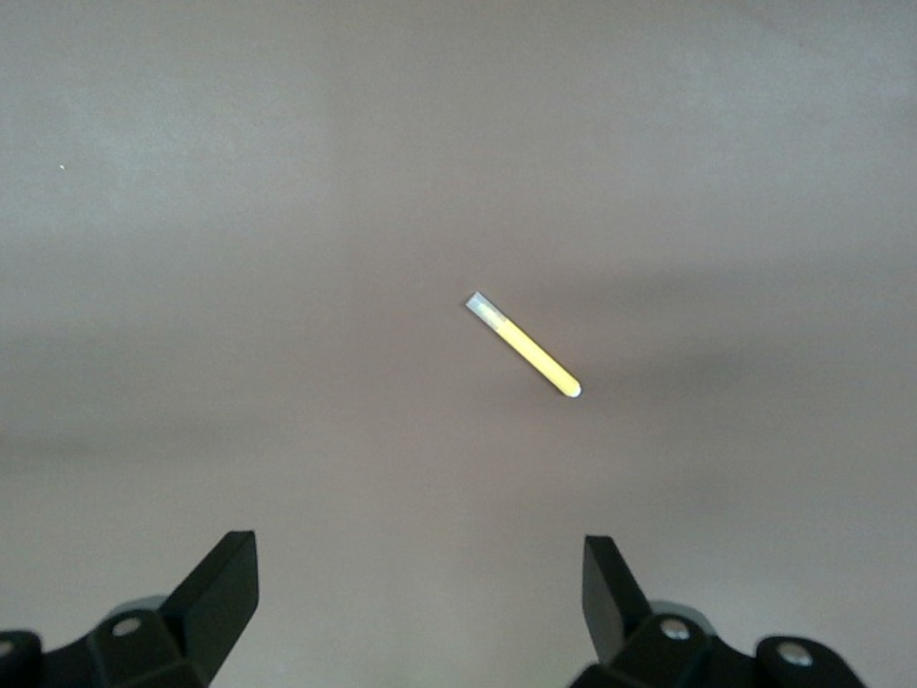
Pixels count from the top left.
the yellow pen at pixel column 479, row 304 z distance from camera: 49 cm
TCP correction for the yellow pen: Right: 3 cm / up: 6 cm
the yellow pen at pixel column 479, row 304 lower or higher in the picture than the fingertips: Higher
